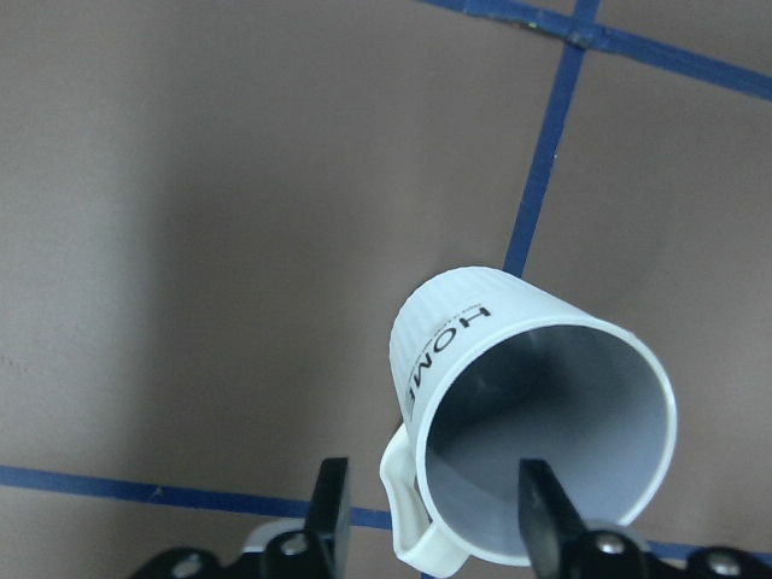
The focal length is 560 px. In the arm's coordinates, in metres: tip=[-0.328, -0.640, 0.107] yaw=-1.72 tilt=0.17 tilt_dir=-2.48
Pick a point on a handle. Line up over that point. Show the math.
Handle: at (408, 531)
Where the gripper would land: (425, 470)
Error right in the image ≈ -0.001 m
Error up in the image ≈ -0.044 m
Image right, in the arm's axes = (cos(yaw), sin(yaw)) = (cos(-1.72), sin(-1.72)) = (-0.149, -0.989)
Image up, in the arm's axes = (-sin(yaw), cos(yaw)) = (0.989, -0.149)
Move = error right × image right + error up × image up = -0.001 × (-0.149, -0.989) + (-0.044) × (0.989, -0.149) = (-0.043, 0.008) m
New position = tip + move = (-0.328, -0.640) + (-0.043, 0.008) = (-0.371, -0.632) m
Distance to move = √((-0.043)² + 0.008²) = 0.044 m
Lined up already (within 0.02 m)? 0.044 ≥ 0.02, so no
